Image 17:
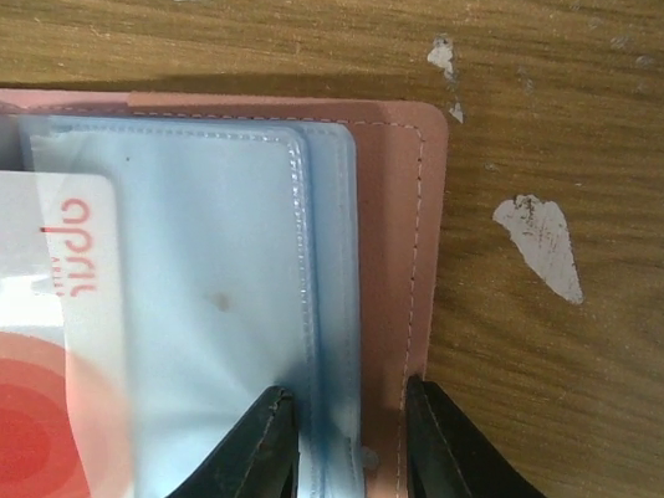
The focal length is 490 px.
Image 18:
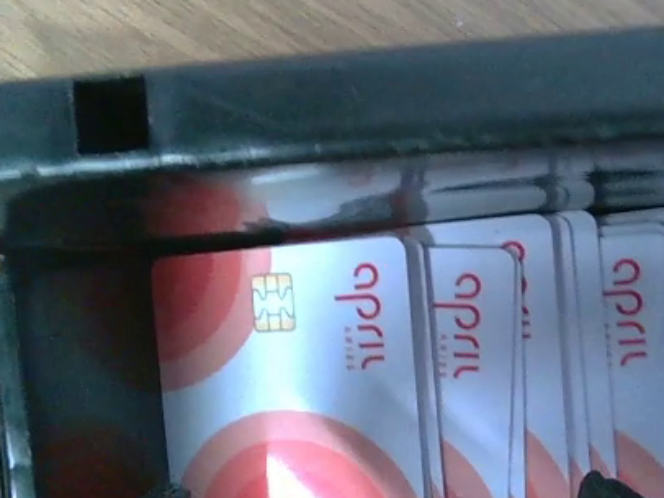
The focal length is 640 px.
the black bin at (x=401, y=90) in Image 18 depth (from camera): 56 millimeters
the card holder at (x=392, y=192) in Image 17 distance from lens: 88 millimeters
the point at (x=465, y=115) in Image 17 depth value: 84 millimeters
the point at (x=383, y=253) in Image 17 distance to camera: 90 millimeters
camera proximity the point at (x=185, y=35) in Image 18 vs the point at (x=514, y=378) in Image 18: the point at (x=514, y=378) in Image 18
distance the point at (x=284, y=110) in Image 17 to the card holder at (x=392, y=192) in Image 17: 25 millimeters
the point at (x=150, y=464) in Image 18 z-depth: 115 millimeters
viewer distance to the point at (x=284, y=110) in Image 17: 91 millimeters
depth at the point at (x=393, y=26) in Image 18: 135 millimeters
